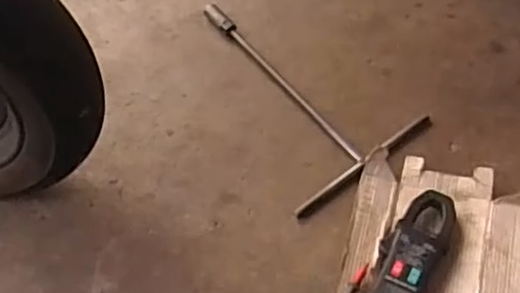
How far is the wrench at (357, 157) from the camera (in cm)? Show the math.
Opposite edges: (208, 3), (345, 184)
Physical size across the view ≈ 27.6 cm
Size in the image = √((345 − 208)² + (184 − 3)²) = 227 px
Focal length ≈ 650 px
Distance = focal length × physical size / size in the image = 650 × 27.6 / 227 = 79.0 cm
